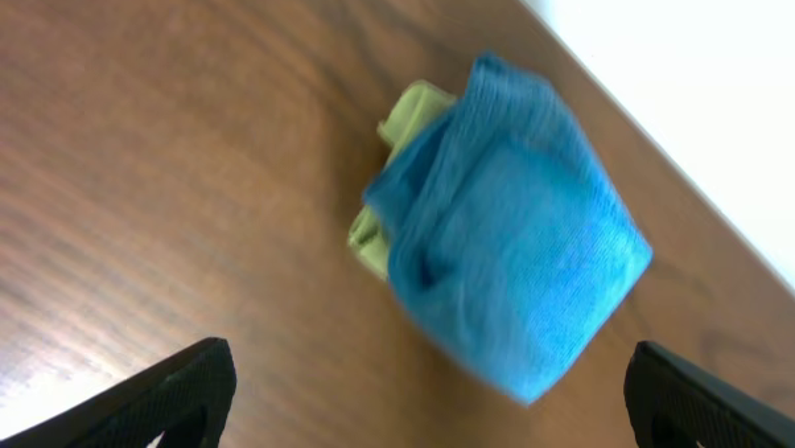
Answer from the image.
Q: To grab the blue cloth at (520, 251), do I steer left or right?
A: Right.
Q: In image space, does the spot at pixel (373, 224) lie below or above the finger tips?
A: Above.
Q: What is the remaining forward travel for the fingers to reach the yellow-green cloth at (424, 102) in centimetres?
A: ~17.2cm.
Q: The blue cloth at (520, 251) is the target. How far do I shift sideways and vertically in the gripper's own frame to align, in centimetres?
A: 4.8cm right, 4.1cm down.
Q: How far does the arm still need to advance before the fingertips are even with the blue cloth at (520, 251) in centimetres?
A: ~11.4cm.
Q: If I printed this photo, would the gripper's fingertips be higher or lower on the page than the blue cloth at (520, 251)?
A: Lower.
